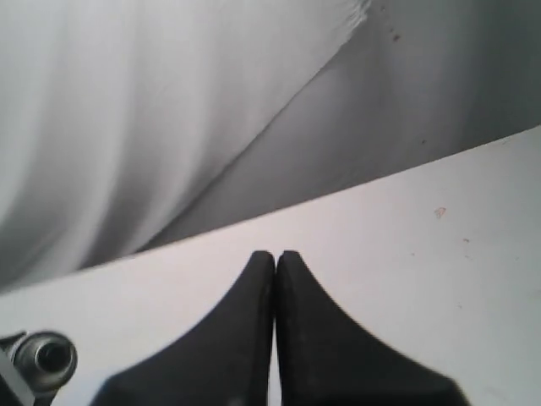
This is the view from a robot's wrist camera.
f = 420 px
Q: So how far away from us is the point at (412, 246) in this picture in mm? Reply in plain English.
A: Maybe 538mm.
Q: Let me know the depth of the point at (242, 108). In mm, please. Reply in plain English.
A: Estimated at 919mm.
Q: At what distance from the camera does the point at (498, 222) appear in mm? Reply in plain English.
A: 513mm.
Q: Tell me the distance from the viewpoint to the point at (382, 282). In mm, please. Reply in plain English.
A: Depth: 511mm.
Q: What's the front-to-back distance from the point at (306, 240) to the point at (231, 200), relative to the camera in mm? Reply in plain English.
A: That's about 424mm.
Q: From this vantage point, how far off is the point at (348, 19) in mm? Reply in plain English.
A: Around 809mm.
